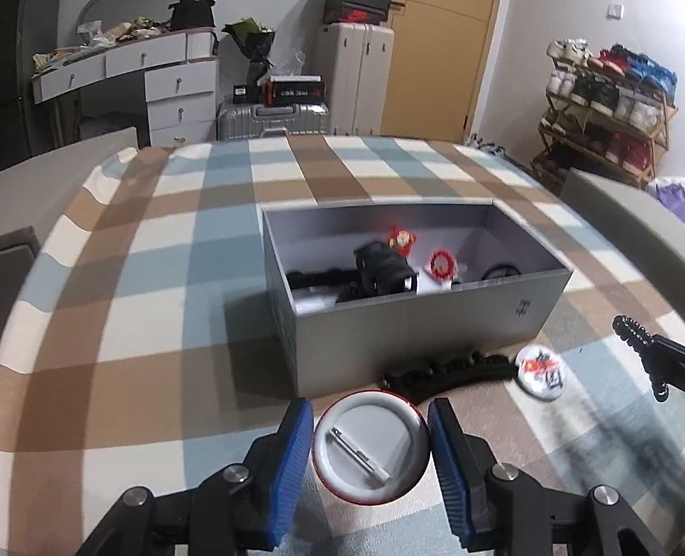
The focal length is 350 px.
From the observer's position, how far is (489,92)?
214.3 centimetres

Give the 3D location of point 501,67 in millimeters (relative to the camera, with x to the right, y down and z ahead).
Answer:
(1076, -1558, 1969)

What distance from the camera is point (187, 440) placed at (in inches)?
5.95

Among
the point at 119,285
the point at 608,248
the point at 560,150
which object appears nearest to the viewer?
the point at 119,285

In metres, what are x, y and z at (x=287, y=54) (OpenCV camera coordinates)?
(-0.349, -1.337, 1.732)

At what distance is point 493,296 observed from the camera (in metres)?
0.17

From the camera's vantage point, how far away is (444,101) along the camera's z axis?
2.18 meters

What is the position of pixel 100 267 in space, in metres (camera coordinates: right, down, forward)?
(-0.219, -0.018, 0.259)

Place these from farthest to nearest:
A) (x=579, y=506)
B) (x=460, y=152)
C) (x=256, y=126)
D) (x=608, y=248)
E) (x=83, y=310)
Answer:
(x=256, y=126), (x=460, y=152), (x=608, y=248), (x=83, y=310), (x=579, y=506)

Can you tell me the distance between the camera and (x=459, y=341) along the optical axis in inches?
7.55

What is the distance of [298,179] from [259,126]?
1093 millimetres

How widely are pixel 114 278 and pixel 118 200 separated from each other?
0.17 m

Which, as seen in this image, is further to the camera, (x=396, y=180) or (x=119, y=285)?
(x=396, y=180)

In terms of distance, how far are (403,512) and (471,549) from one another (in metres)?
0.09

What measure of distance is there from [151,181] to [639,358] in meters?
0.58

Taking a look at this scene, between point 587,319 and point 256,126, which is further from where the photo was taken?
point 256,126

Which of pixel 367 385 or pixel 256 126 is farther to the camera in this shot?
pixel 256 126

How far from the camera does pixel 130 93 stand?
1.46 metres

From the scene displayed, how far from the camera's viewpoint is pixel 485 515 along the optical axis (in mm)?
58

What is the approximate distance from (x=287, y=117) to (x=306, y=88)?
0.489 feet

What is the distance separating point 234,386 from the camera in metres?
0.18

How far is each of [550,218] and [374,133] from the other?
1.44 m

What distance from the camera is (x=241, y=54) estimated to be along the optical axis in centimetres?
159.3
